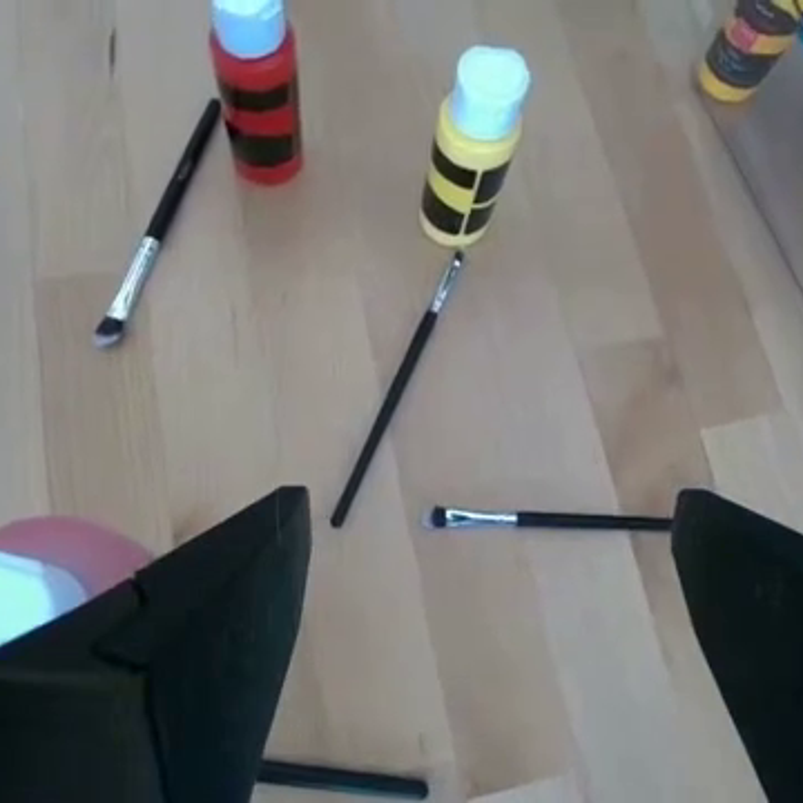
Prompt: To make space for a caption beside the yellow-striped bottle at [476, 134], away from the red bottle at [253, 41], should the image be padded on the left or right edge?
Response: right

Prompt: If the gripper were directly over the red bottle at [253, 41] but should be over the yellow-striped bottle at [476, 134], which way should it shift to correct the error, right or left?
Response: right

